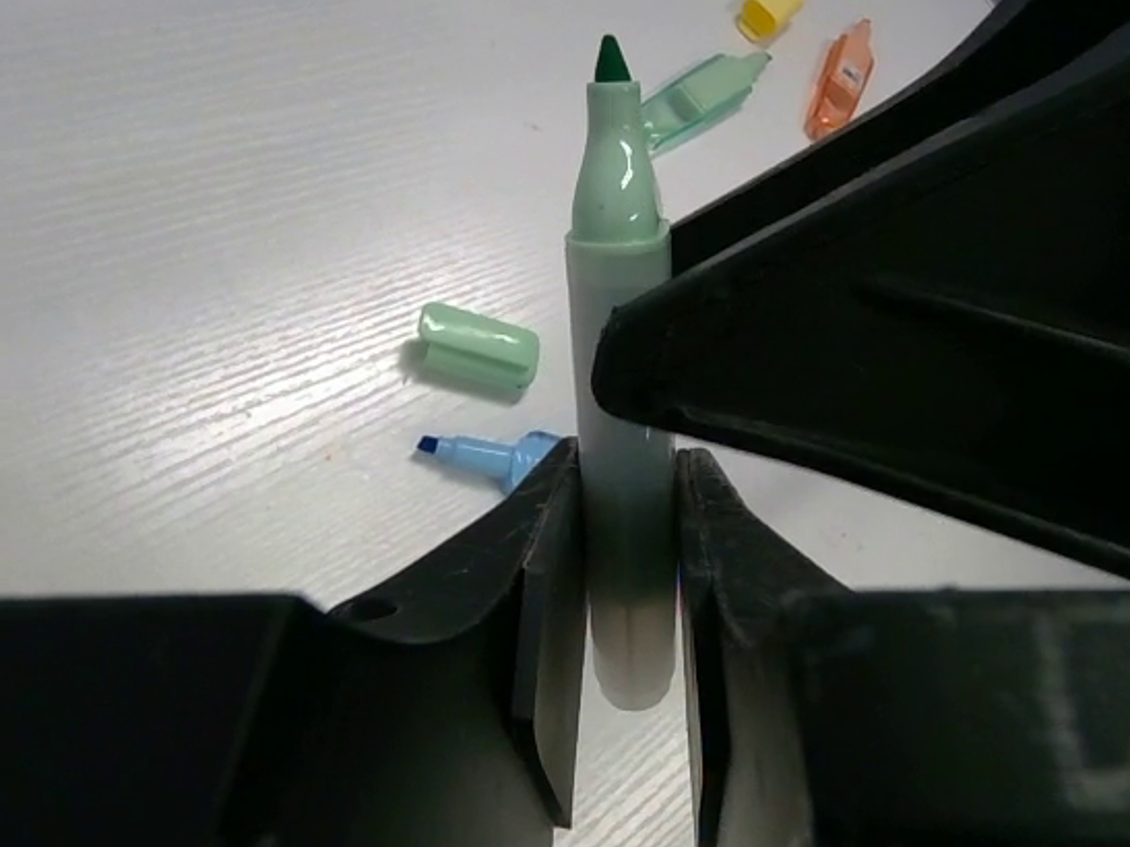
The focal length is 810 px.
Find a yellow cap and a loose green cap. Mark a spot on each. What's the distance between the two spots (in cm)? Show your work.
Yellow cap: at (769, 5), depth ~ 43.3 cm
Loose green cap: at (478, 348), depth ~ 28.1 cm
Offset across the image ~ 22.4 cm
Depth offset = 43.3 - 28.1 = 15.2 cm
Straight-line distance = sqrt(offset across the image**2 + depth offset**2) = sqrt(22.4**2 + 15.2**2) = 27.1 cm
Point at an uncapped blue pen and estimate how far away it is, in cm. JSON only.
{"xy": [492, 459], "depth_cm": 27.3}
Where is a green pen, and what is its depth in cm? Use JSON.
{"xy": [614, 205], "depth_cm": 10.6}
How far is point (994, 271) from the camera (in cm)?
9.5
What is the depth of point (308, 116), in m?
0.296
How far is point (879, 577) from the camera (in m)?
0.347
